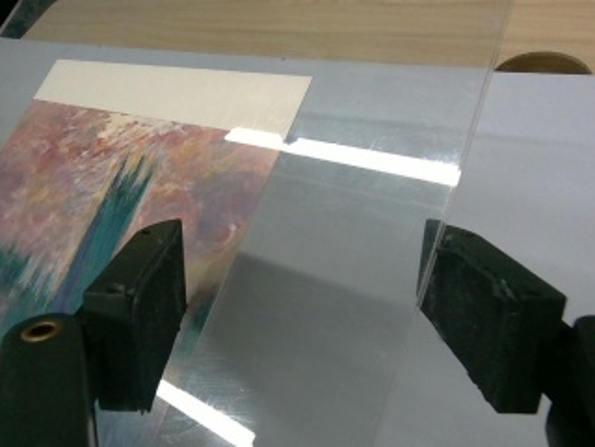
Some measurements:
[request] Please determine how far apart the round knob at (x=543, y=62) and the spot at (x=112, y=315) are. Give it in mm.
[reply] Somewhere around 268mm.
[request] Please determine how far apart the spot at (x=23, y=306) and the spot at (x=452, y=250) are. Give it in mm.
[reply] Somewhere around 170mm.
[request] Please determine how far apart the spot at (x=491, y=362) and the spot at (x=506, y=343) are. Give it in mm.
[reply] Somewhere around 6mm.
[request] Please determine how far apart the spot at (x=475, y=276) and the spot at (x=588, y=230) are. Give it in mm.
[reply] Somewhere around 118mm.
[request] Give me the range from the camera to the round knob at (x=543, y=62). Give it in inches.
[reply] Depth: 9.5in.
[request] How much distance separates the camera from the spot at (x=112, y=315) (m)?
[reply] 0.066m or so.
